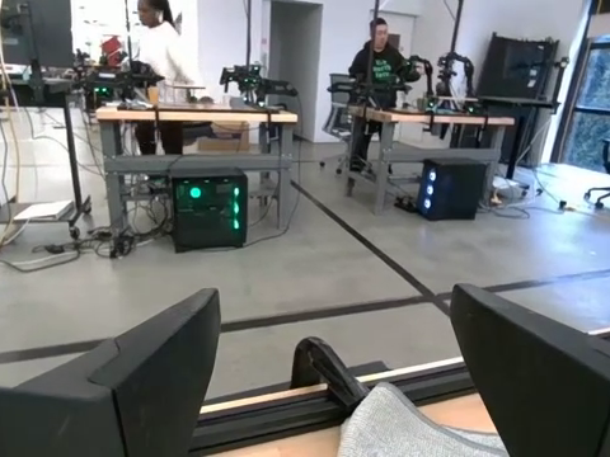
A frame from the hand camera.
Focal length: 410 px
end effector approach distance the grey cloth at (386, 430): 120 mm
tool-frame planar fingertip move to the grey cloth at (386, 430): 51 mm right, 167 mm down
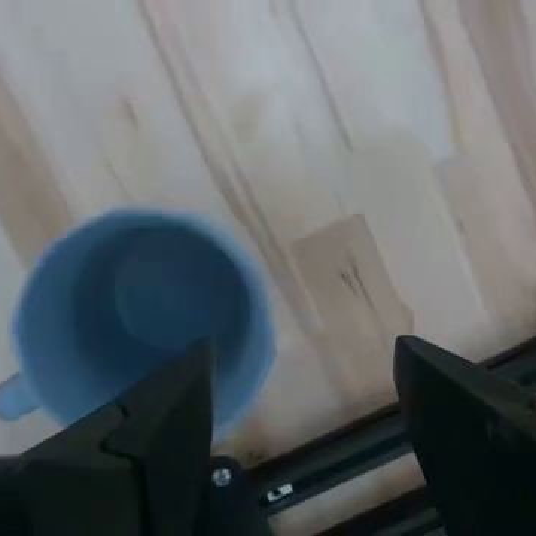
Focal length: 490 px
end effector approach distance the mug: 143 mm
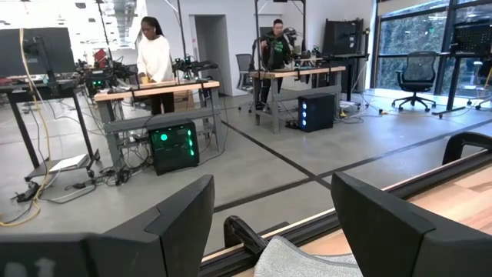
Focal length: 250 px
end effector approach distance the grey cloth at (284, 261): 125 mm
